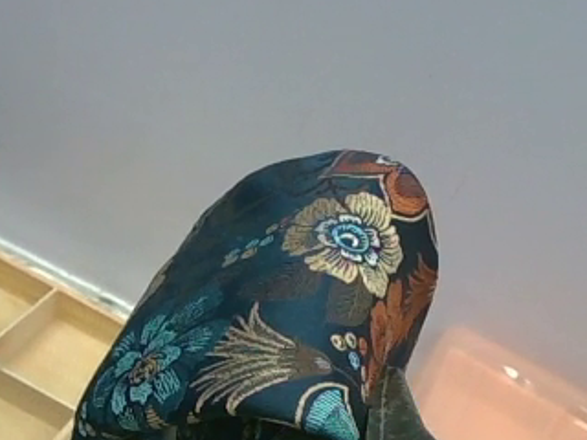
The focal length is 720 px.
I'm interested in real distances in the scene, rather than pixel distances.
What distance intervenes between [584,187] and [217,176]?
1.069ft

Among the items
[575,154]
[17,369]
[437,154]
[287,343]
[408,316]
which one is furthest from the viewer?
[17,369]

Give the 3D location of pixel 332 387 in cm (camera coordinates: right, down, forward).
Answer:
(0.6, 2.6, 10.9)

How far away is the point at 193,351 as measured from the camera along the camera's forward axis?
12.0 centimetres

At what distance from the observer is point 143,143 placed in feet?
2.284

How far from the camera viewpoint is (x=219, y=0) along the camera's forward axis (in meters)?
0.587

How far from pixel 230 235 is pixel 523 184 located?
460 mm

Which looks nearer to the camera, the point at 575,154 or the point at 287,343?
the point at 287,343

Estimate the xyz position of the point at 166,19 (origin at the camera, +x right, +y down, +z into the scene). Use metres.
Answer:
(-0.100, -0.160, 0.616)

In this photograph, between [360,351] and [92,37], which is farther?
[92,37]

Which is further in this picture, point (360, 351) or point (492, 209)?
point (492, 209)

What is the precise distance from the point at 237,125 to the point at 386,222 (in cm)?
51.3

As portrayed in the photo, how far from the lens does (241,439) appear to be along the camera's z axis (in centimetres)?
11.5

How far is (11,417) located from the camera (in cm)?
70.2

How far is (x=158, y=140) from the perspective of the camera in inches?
27.02

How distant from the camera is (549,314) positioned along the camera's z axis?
60.8 centimetres

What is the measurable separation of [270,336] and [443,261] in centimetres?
52.8

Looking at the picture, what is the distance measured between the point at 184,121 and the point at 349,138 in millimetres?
155

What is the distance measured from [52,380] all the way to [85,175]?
0.675 feet

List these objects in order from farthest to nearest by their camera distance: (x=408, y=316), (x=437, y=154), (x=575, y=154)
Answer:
(x=437, y=154)
(x=575, y=154)
(x=408, y=316)

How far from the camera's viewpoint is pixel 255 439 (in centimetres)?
11.3

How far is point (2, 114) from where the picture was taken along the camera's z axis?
751mm

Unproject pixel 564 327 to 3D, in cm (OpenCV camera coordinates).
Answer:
(23.9, 9.4, 60.8)
